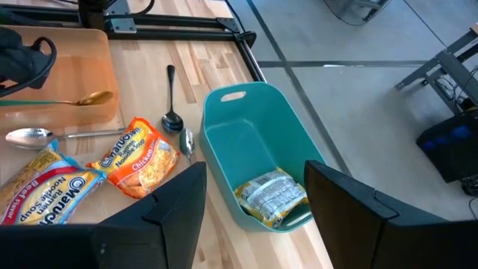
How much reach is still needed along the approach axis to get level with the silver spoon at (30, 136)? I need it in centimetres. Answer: 26 centimetres
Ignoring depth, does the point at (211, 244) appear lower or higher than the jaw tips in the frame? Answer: Lower
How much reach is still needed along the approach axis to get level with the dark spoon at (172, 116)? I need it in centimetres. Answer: 40 centimetres
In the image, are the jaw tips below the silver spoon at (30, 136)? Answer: Yes
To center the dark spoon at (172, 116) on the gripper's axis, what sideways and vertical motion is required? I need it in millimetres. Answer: Left 150 millimetres and down 93 millimetres
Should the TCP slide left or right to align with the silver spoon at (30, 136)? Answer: Left
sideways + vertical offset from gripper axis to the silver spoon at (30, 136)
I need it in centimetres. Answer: Left 34 centimetres and down 9 centimetres
